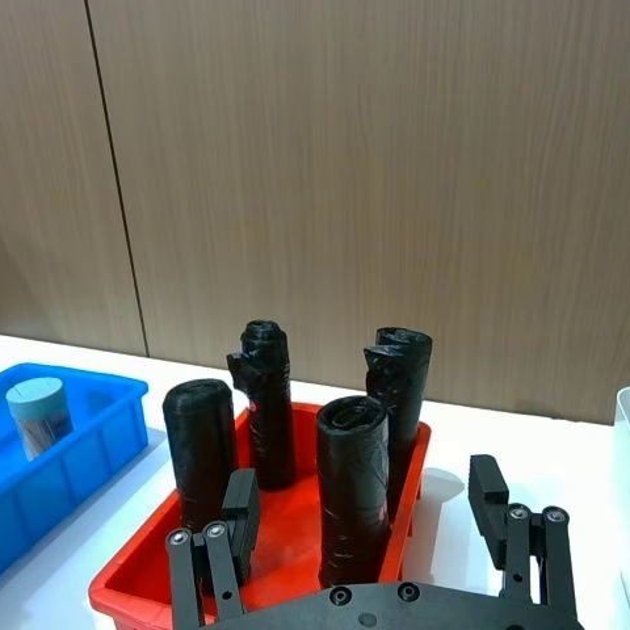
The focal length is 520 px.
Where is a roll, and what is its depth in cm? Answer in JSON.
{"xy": [352, 462], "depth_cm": 30.3}
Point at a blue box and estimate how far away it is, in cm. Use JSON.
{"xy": [29, 495], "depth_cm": 41.4}
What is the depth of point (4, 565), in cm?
40.0
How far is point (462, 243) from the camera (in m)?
0.564
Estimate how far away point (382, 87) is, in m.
0.532
